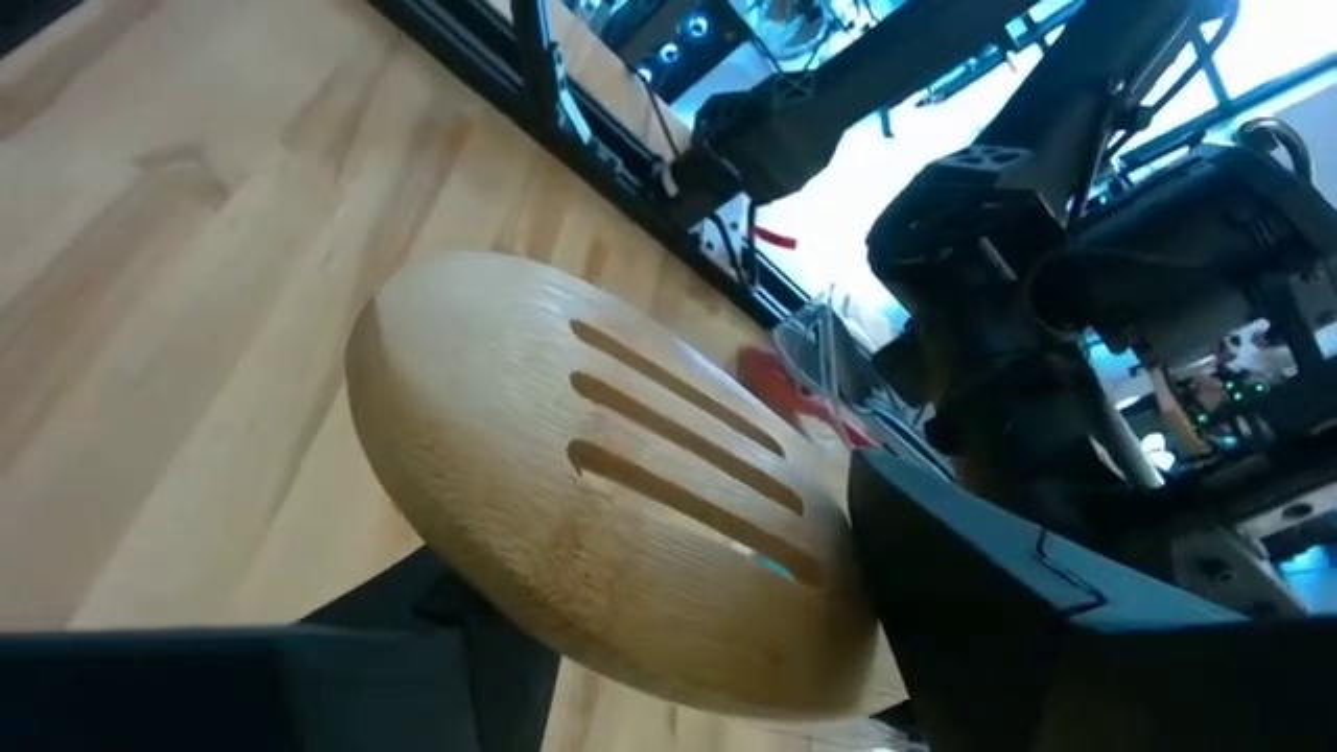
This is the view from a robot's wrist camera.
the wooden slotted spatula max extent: 7.6cm.
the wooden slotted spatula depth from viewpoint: 7.3cm.
